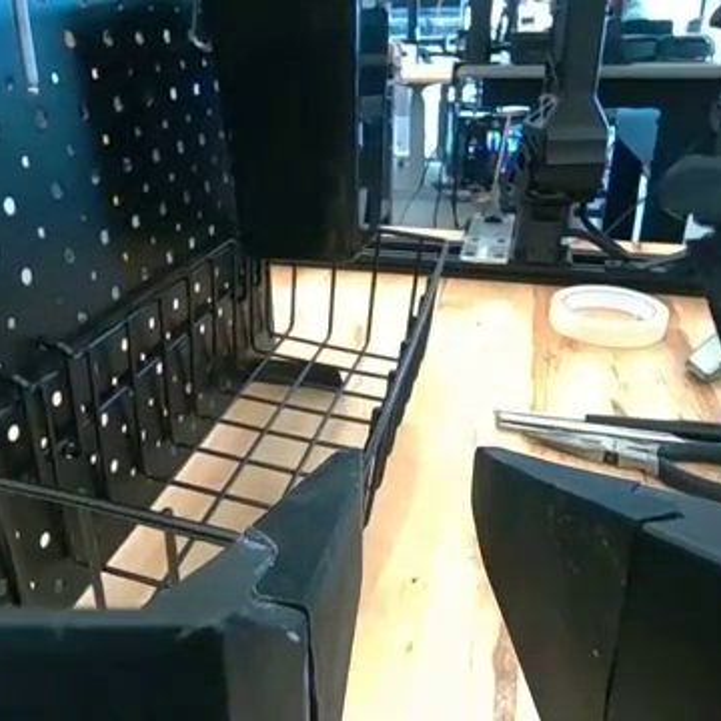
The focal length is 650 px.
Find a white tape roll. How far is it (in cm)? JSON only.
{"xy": [617, 317], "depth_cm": 59.9}
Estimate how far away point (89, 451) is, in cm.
27.7
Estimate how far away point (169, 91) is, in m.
0.315
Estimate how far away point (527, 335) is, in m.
0.571
